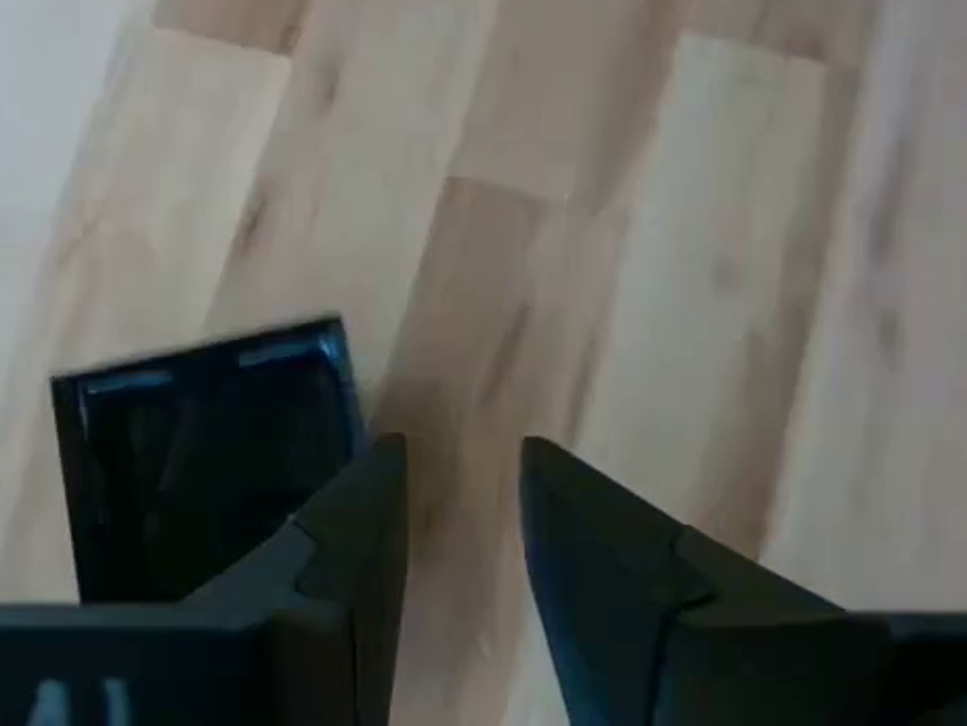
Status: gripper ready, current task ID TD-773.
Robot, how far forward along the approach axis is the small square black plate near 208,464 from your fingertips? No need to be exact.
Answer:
About 3 cm.
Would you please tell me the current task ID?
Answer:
The current task ID is TD-773.
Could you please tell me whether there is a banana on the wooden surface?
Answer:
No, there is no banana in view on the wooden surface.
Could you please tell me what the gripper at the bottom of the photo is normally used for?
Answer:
It is normally used for grasping and holding objects.
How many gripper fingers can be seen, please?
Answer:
Two fingers.
